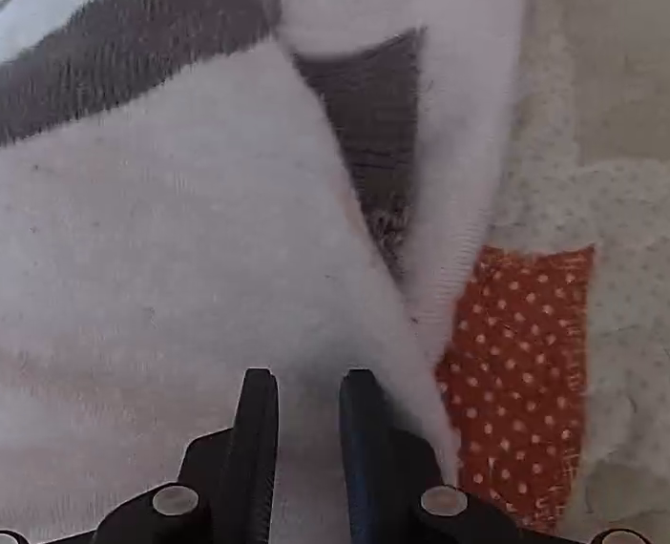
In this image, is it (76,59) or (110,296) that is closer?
(110,296)

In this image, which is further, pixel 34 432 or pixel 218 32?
pixel 218 32

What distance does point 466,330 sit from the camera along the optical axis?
14.5 cm

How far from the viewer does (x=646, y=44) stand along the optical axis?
162 millimetres

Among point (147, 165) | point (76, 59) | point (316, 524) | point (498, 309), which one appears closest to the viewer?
point (316, 524)

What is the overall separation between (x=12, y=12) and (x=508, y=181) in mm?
268

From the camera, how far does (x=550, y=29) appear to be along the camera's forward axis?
17.4cm

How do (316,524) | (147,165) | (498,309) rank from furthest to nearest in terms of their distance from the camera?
(147,165)
(498,309)
(316,524)

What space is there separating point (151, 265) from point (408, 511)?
0.102m

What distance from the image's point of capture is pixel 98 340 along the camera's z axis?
0.152m

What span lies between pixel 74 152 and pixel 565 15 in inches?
6.74

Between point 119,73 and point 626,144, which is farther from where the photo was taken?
point 119,73

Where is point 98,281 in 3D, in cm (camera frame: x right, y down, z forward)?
(-6.7, 0.3, 15.8)

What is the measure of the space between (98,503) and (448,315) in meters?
0.102

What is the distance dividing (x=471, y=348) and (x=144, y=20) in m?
0.162

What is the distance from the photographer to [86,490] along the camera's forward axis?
137 mm

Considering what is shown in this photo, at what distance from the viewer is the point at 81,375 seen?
0.150 m

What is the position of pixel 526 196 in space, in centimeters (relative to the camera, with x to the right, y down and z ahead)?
(5.3, -2.0, 15.6)

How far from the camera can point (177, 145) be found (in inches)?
6.57

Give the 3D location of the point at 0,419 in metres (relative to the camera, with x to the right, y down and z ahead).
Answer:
(-0.098, 0.045, 0.150)

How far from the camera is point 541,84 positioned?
0.168 meters

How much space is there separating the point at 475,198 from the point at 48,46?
0.613ft

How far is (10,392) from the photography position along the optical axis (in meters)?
0.152
